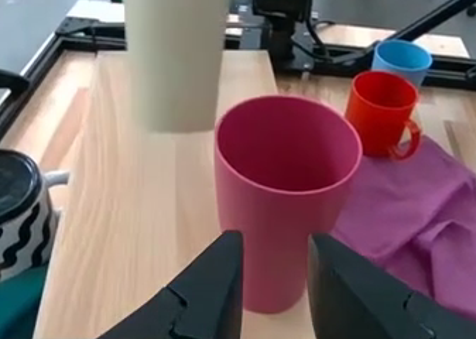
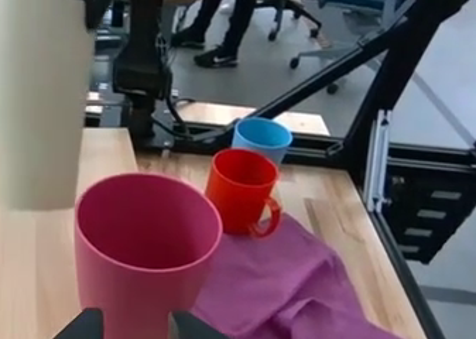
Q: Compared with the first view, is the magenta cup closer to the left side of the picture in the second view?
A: yes
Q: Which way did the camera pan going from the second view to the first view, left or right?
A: left
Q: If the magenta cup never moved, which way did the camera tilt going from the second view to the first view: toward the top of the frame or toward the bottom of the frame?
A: toward the bottom of the frame
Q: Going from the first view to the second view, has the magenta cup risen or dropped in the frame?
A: dropped
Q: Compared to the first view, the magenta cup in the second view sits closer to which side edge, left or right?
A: left
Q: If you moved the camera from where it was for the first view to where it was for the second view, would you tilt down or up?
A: up
